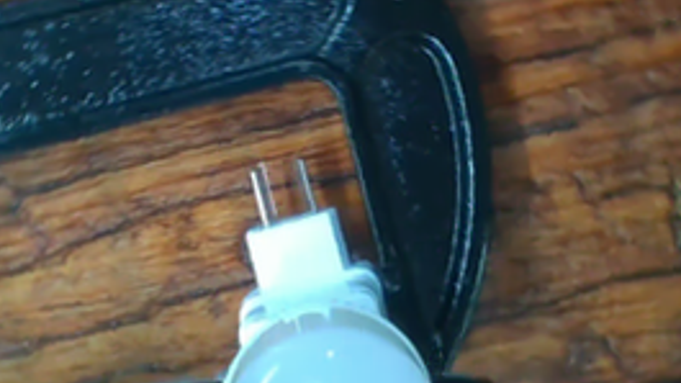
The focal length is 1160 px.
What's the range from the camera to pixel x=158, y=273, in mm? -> 363mm, roughly.
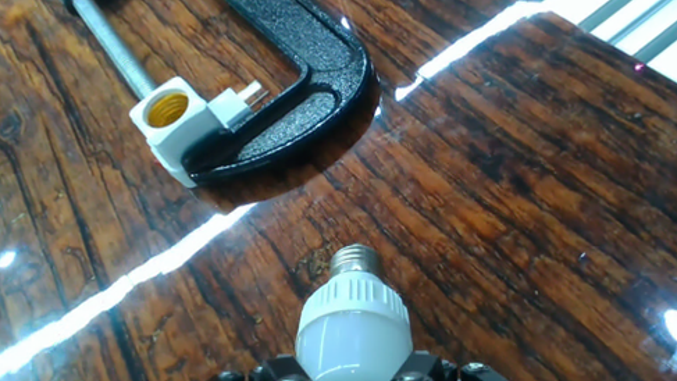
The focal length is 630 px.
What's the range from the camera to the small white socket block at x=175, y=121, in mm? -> 362mm, roughly.
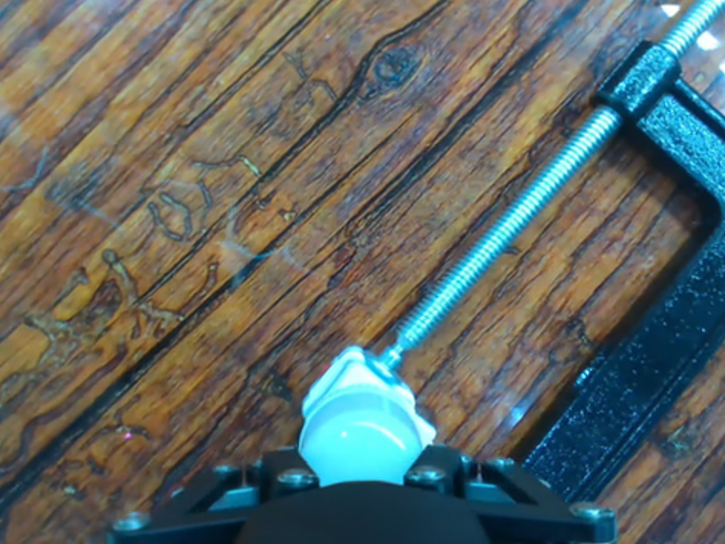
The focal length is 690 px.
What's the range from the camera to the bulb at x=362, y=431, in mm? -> 267mm, roughly.
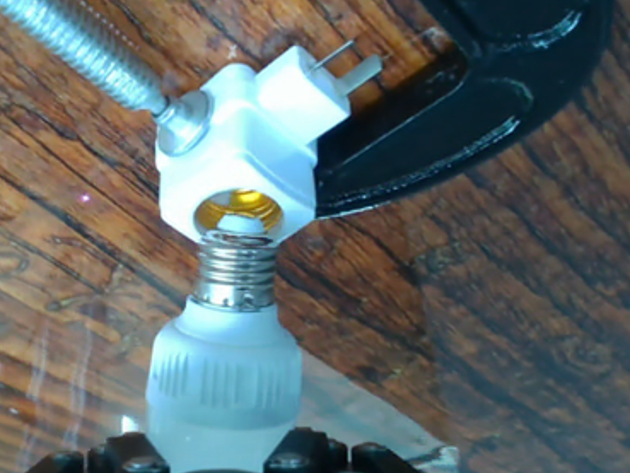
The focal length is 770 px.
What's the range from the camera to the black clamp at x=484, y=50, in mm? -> 242mm, roughly.
